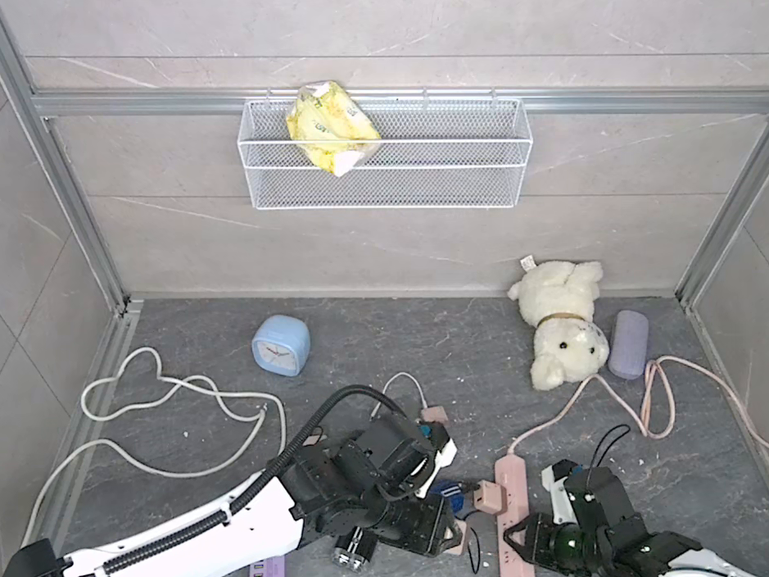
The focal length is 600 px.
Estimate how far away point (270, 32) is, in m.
0.870
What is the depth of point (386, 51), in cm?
88.9
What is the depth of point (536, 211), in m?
1.111
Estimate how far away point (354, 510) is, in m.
0.549
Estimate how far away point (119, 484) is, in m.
0.974
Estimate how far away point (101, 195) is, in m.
1.092
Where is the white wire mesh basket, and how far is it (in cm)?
(430, 156), 90.8 cm
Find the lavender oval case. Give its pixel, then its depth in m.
(629, 356), 1.093 m
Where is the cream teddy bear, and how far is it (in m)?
(569, 343), 1.049 m
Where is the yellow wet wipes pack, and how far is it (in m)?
(325, 118), 0.882 m
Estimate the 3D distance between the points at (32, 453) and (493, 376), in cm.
78.7
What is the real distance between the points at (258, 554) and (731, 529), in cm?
77.9
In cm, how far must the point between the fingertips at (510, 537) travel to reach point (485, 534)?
4.5
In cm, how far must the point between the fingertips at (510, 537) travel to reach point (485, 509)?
5.4
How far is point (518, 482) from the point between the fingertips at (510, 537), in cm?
8.5
